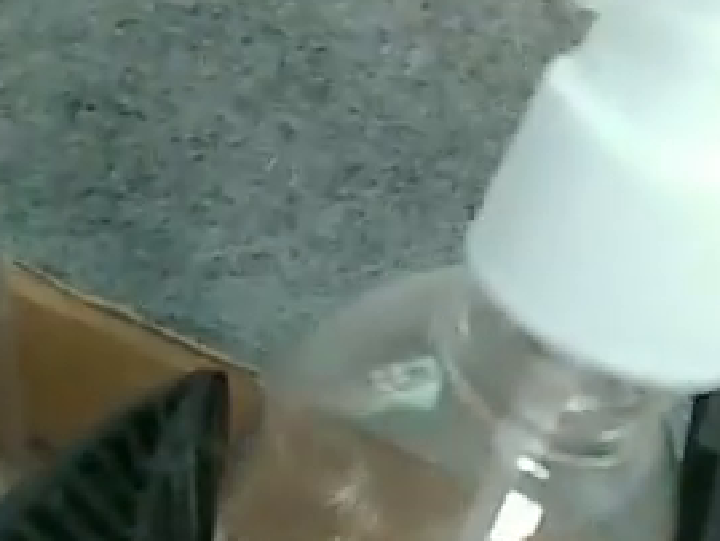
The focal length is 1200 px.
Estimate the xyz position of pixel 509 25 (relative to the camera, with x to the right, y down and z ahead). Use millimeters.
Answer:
(35, -57, 279)

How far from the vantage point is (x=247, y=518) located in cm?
12.6

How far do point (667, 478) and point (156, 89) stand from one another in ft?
0.553

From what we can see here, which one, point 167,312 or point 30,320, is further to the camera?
point 167,312

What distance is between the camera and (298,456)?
0.399 feet

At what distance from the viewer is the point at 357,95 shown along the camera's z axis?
259 mm

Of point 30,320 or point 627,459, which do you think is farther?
point 30,320

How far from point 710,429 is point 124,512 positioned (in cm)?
5.3

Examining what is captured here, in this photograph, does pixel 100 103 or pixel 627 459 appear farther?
pixel 100 103

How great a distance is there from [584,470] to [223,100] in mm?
163

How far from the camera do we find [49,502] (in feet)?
0.334

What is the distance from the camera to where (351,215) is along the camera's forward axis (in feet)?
0.785

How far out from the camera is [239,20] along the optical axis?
0.877 ft

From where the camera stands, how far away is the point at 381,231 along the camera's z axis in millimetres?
238

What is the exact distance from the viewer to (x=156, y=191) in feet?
0.773

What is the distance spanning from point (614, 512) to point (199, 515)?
0.038m

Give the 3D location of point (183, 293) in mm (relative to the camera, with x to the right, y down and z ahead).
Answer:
(-33, 4, 223)
